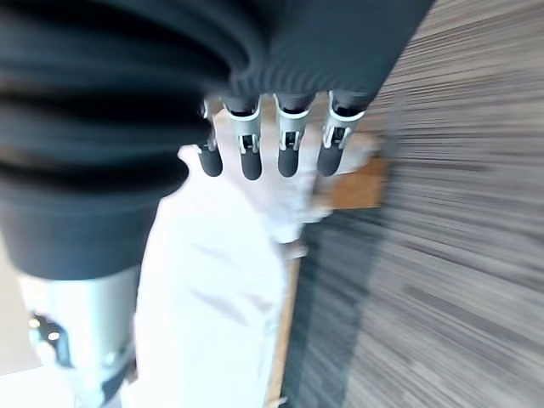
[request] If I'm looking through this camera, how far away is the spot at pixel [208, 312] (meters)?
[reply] Approximately 0.508 meters.
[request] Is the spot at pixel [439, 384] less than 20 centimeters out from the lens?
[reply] no
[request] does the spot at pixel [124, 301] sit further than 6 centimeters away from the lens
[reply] yes
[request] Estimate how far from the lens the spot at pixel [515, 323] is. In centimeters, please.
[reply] About 49.9 centimeters.
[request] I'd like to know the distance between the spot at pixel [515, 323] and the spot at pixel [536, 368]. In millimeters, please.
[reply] It comes to 81 millimeters.
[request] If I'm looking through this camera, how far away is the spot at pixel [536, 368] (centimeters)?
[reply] The camera is 47.1 centimeters from the spot at pixel [536, 368].
